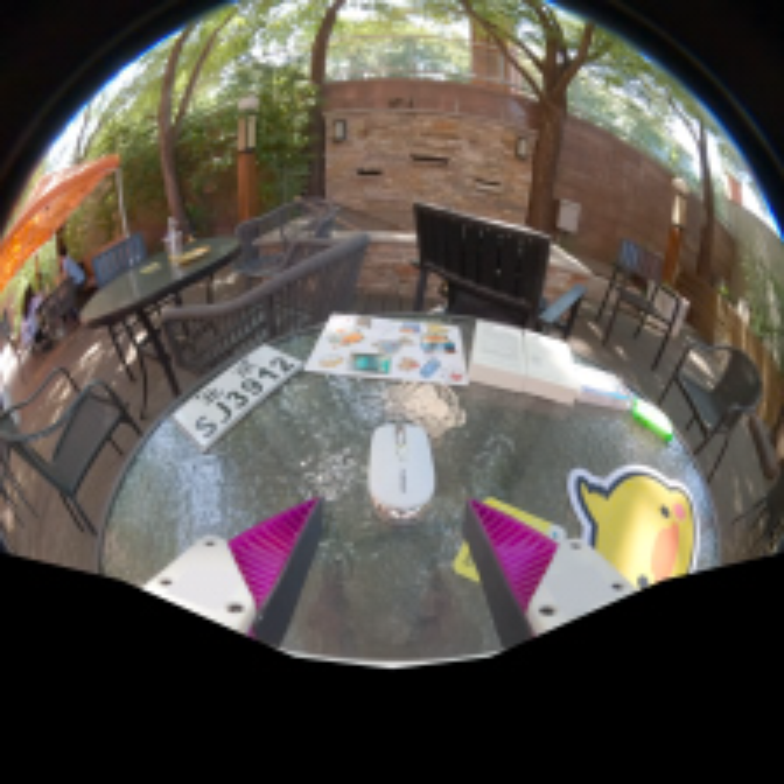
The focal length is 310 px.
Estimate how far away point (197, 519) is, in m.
0.220
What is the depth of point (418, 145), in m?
2.774
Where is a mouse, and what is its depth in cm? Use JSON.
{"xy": [400, 477], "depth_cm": 24.9}
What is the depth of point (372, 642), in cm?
16.3
